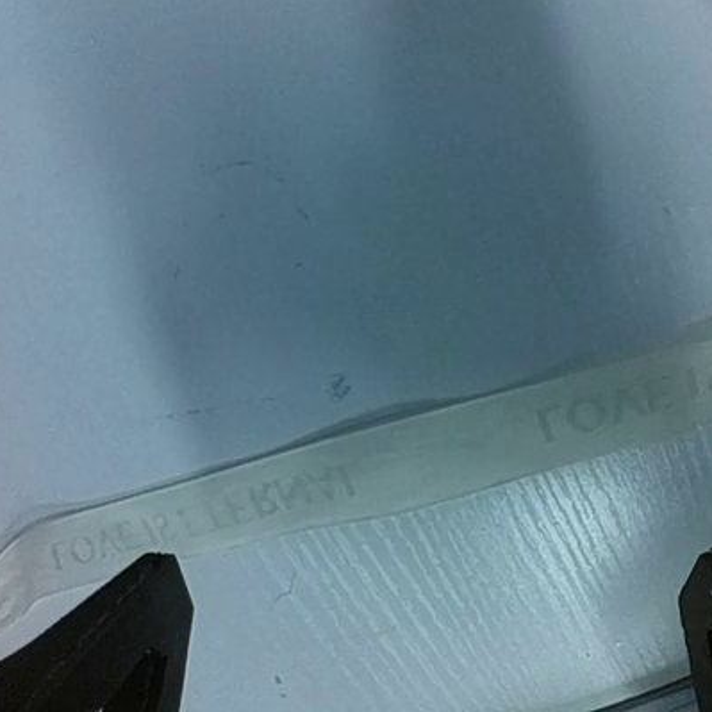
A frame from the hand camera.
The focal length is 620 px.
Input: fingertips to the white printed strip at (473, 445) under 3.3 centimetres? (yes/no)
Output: No.
